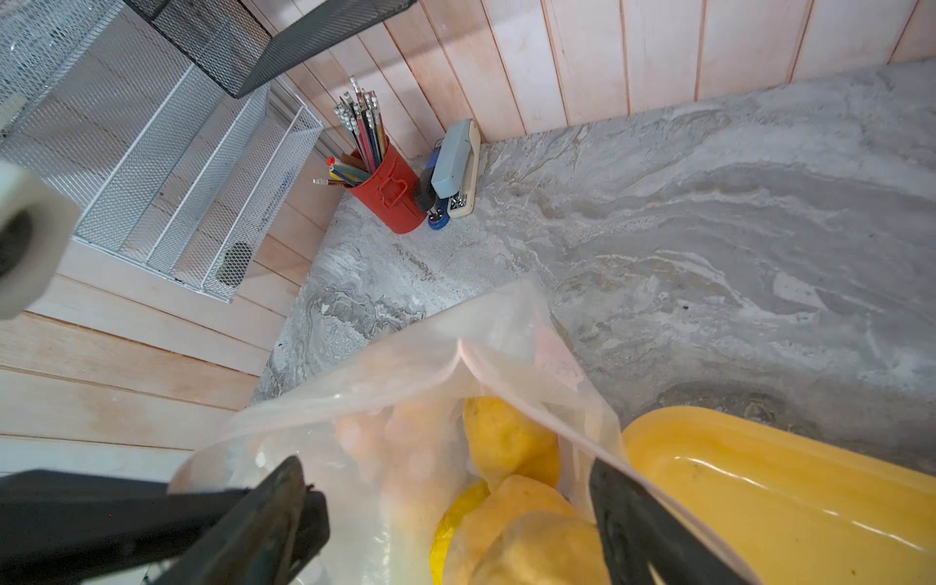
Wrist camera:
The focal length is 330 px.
**Question:** Suppose you stand behind the camera facing the same way. Which shoulder, left or right, is the yellow tray at pixel (824, 515) farther from?
**Answer:** Left.

**Question:** Would the yellow tray at pixel (824, 515) be left of centre in a horizontally flipped copy of this image?
**Answer:** Yes.

